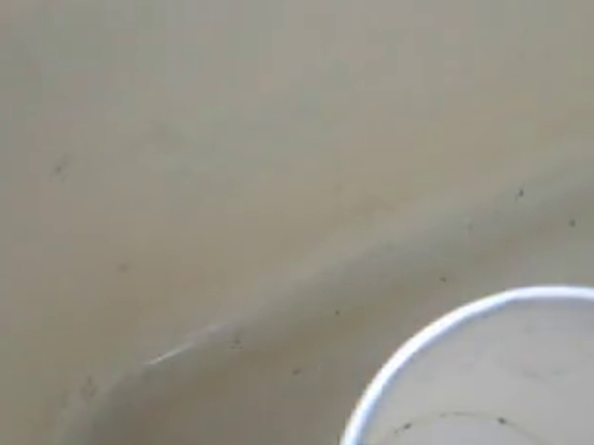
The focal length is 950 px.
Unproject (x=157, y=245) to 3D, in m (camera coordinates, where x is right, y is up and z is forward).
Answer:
(-0.033, -0.006, 0.229)

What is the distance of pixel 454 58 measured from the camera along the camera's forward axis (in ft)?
0.749

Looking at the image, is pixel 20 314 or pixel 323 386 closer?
pixel 20 314

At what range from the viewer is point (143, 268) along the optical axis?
0.234m

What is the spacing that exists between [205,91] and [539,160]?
130 millimetres

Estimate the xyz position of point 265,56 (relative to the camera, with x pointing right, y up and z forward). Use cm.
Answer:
(-0.6, 3.4, 19.6)

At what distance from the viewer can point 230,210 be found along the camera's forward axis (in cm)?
23.4

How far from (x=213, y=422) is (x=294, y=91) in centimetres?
9.7

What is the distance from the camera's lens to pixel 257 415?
0.256 metres

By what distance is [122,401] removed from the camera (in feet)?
0.842

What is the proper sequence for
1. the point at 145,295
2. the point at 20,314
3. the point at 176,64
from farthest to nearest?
the point at 145,295 > the point at 20,314 > the point at 176,64

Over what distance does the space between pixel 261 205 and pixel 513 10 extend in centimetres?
7.7

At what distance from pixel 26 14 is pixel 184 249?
9.1 cm

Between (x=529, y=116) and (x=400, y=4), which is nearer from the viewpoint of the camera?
(x=400, y=4)

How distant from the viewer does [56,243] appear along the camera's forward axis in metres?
0.204

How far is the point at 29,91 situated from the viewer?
0.554ft

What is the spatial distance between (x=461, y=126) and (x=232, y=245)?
70mm

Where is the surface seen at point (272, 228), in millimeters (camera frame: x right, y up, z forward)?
(-6, -2, 251)

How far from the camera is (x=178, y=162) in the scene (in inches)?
8.18

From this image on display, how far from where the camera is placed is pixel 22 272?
0.662ft

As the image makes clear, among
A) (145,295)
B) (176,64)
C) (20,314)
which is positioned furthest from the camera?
(145,295)

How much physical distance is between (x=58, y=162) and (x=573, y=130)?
0.161 m

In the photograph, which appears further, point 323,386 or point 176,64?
point 323,386
